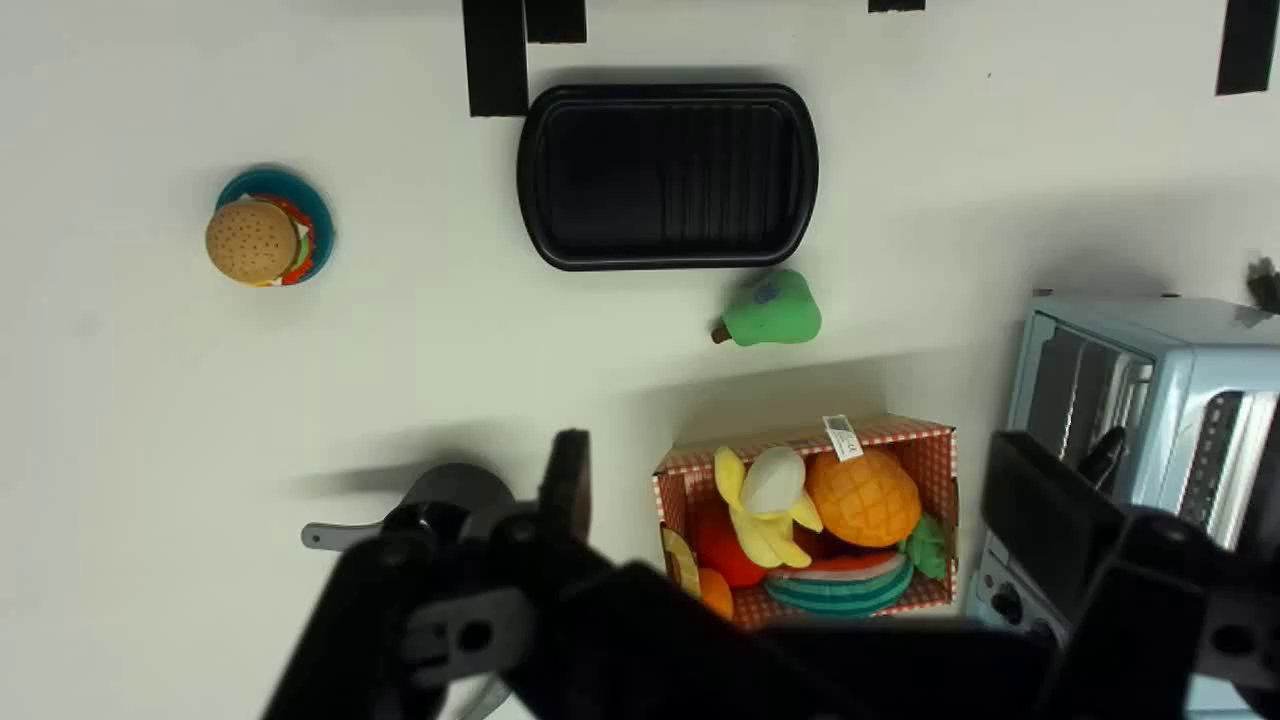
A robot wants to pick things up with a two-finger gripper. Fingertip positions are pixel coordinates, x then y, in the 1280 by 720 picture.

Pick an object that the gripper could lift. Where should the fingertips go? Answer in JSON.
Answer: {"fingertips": [[770, 265], [781, 347]]}

